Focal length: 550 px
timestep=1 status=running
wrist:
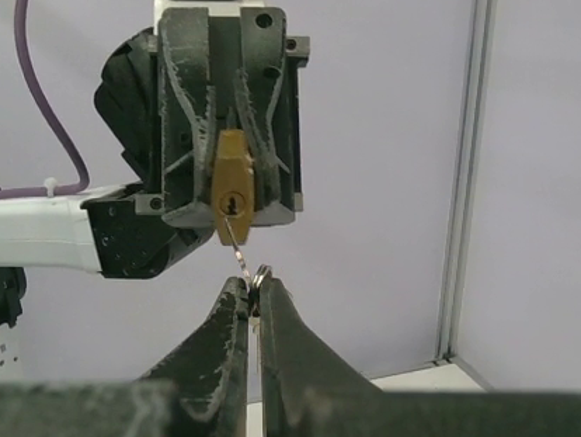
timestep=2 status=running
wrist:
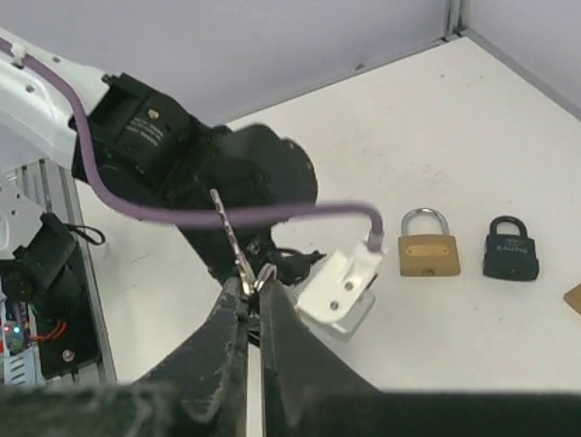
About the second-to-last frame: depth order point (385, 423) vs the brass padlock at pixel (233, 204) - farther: The brass padlock at pixel (233, 204)
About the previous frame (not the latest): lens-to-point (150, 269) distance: 371 mm
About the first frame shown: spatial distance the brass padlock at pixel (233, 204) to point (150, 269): 219 mm
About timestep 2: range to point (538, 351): 571 mm
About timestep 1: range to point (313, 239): 967 mm
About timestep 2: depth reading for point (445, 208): 711 mm
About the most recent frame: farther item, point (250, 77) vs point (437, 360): Point (250, 77)
